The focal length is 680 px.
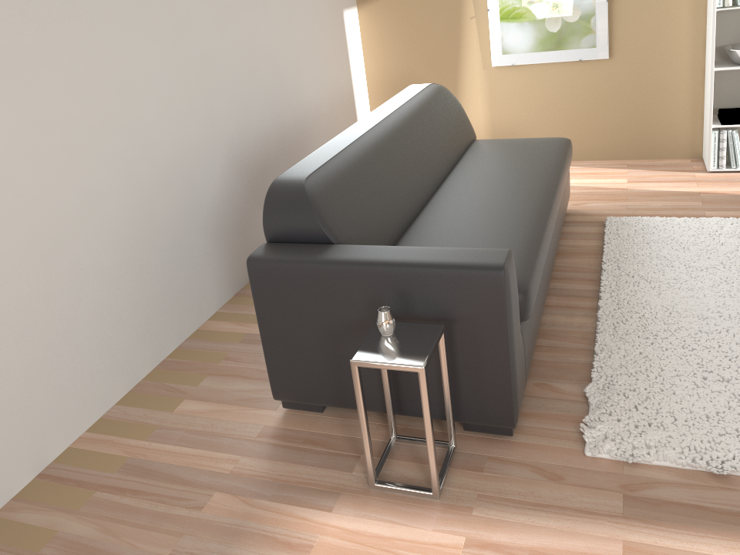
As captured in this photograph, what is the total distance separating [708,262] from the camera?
3225 mm

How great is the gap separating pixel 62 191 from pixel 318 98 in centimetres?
229

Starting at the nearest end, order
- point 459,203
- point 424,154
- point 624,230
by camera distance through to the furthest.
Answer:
point 459,203, point 424,154, point 624,230

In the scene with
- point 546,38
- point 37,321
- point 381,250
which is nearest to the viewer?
point 381,250

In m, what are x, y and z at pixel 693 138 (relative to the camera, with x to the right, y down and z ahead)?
(2.26, -0.97, 4.64)

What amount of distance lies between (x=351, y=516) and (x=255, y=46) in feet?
8.49

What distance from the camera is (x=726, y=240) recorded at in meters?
3.41

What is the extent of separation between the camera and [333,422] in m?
2.57

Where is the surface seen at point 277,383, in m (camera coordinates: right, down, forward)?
(-0.34, 0.39, 2.57)

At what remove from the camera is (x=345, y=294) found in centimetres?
229

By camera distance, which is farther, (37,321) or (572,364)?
(572,364)

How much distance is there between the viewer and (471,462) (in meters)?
2.29

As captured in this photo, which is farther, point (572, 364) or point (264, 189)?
point (264, 189)

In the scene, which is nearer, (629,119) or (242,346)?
(242,346)

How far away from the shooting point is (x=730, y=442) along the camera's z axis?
2.16m

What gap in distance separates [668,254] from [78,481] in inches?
109

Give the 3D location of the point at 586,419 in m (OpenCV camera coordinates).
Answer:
(0.73, 0.48, 2.37)

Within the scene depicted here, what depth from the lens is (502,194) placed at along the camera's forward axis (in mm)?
3125

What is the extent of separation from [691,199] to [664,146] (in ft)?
2.75

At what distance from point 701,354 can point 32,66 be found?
265cm

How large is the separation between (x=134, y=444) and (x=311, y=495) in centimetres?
77

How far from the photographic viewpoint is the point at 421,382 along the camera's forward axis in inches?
78.4

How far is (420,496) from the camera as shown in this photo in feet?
7.17
